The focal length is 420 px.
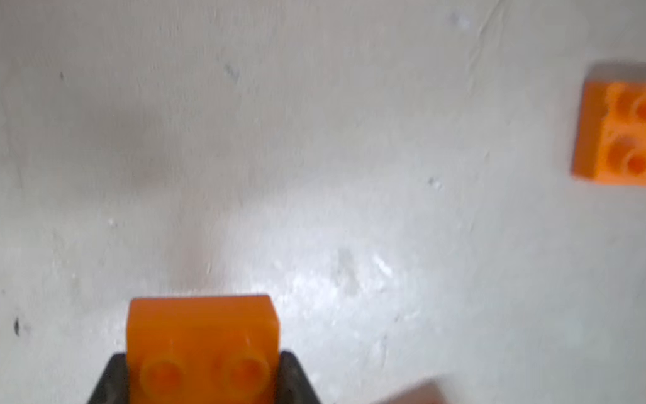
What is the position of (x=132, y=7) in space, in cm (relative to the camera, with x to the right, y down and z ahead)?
(-6.2, -6.0, 12.4)

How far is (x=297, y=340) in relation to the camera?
17.1cm

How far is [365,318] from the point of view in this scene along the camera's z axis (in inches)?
6.93

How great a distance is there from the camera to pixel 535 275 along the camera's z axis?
188 mm

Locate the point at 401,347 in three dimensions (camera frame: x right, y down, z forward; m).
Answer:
(0.026, 0.049, 0.183)

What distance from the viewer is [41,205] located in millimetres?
132

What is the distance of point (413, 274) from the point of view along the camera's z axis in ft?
0.58

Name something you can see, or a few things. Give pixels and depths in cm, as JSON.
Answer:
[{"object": "small orange brick", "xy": [201, 326], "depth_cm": 8.6}]

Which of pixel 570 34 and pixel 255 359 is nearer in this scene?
pixel 255 359

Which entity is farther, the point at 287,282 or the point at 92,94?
the point at 287,282

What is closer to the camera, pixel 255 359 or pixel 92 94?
pixel 255 359

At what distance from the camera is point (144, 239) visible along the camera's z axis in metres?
0.15

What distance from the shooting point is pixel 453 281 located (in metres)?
0.18

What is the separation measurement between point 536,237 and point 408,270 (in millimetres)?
47

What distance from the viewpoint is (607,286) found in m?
0.20

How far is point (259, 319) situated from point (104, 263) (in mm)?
84

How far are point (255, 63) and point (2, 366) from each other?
0.14m

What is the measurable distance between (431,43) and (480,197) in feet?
0.18
